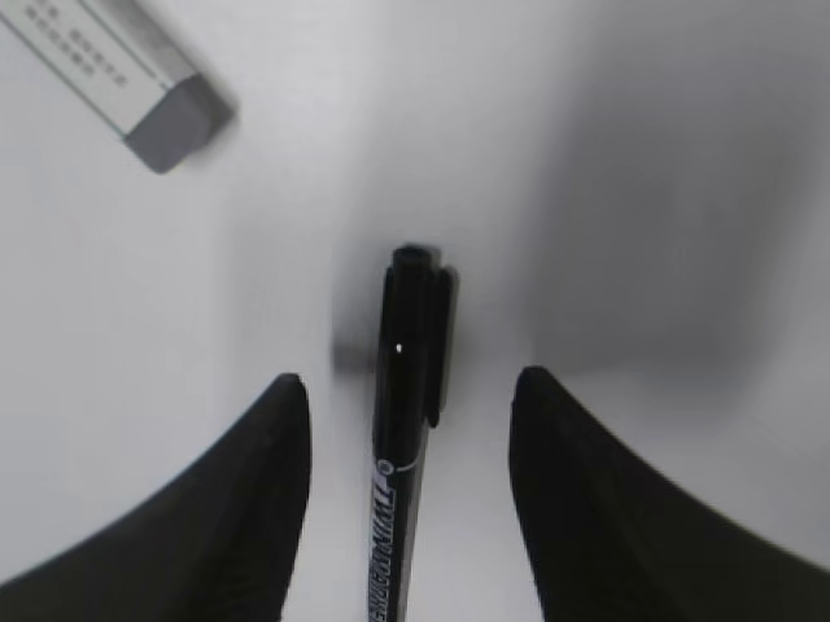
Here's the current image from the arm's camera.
Question: How much farther forward along the tool axis is the grey-tipped eraser located at (x=123, y=78) than the fingertips (cm)? Return JSON.
Answer: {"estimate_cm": 0.9}

Question: Would a 2 centimeters advance of the TCP along its approach vector fall short of the black pen located at (x=403, y=441)? Return JSON.
Answer: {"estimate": false}

Question: gripper has to go right for the grey-tipped eraser located at (x=123, y=78)? Return JSON.
Answer: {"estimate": false}

